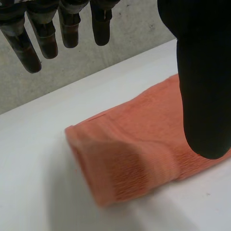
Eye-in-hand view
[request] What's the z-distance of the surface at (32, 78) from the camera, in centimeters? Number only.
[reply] 59.6
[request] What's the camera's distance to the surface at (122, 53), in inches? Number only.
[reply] 27.3
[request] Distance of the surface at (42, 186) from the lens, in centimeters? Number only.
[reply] 22.9
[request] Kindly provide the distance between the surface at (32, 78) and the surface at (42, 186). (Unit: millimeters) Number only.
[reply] 458
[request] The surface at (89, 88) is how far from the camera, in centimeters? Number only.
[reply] 52.3
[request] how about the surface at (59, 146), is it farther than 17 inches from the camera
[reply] no
